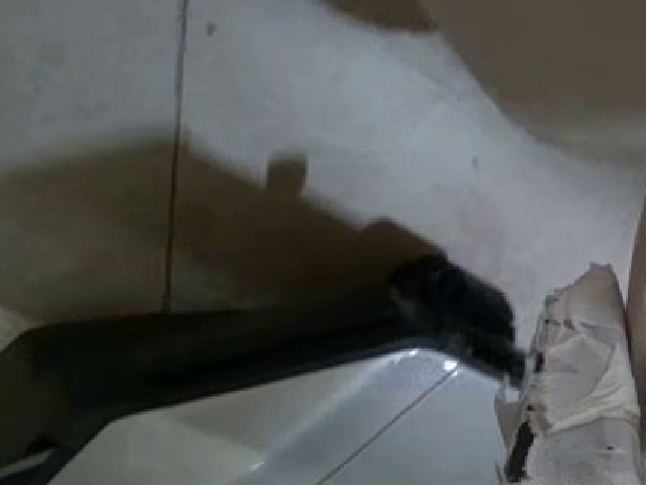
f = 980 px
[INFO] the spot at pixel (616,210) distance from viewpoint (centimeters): 76.8
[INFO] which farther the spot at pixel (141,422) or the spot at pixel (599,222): spot at pixel (599,222)
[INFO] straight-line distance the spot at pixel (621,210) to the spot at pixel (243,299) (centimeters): 30.0
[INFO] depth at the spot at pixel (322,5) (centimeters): 66.4
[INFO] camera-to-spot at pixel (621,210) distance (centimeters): 76.5
